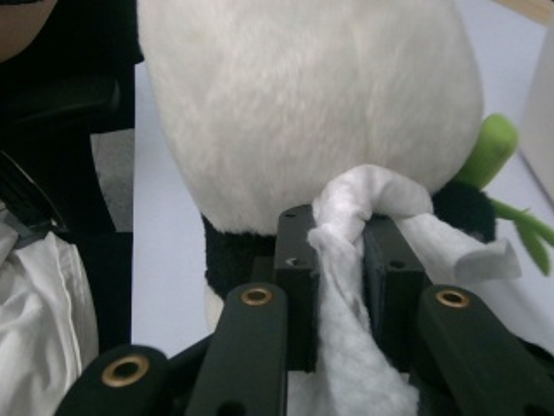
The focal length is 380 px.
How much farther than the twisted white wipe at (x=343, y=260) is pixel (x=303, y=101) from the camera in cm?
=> Depth difference is 3.0 cm.
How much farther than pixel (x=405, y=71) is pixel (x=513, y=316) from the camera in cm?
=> Depth difference is 12.5 cm.
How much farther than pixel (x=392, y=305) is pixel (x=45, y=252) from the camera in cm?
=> Depth difference is 31.4 cm.
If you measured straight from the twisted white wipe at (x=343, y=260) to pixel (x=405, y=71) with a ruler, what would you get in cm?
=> Roughly 5.1 cm in a straight line.
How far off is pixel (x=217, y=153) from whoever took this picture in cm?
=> Its depth is about 12.8 cm.
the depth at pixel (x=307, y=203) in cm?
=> The camera is 11.0 cm from pixel (x=307, y=203).
